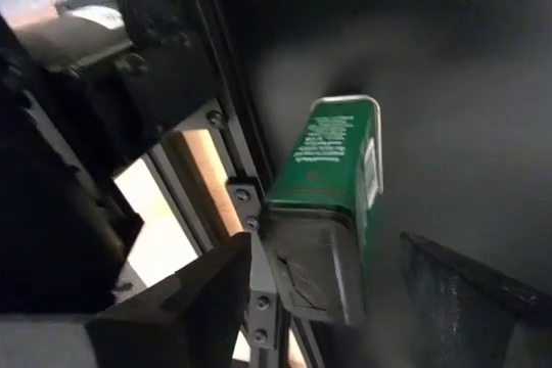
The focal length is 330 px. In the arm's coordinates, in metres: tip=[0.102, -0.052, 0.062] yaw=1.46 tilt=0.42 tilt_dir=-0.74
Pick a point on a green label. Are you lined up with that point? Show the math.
Green label: at (329, 174)
Spot straight below the gripper: (326, 244)
Error right in the picture ≈ -0.002 m
Error up in the picture ≈ 0.021 m
Picture right, in the arm's axes = (cos(yaw), sin(yaw)) = (cos(1.46), sin(1.46)) = (0.111, 0.994)
Picture up, in the arm's axes = (-sin(yaw), cos(yaw)) = (-0.994, 0.111)
Move = error right × picture right + error up × picture up = -0.002 × (0.111, 0.994) + 0.021 × (-0.994, 0.111) = (-0.021, 0.000) m
New position = tip + move = (0.102, -0.052) + (-0.021, 0.000) = (0.081, -0.052) m
Length of the move = √((-0.021)² + 0.000²) = 0.021 m
Lined up (within 0.02 m)? 0.021 ≥ 0.02, so no
